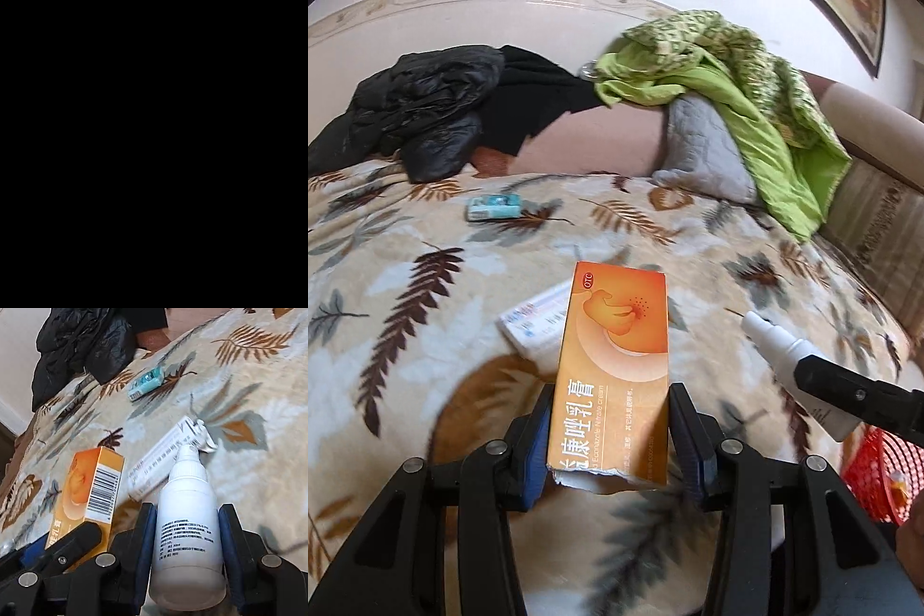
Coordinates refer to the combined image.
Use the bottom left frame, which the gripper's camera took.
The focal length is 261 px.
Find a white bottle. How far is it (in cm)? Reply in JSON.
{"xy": [186, 532], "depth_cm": 10.0}
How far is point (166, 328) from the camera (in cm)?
65.2
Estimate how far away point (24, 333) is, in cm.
88.5
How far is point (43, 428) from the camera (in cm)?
70.7
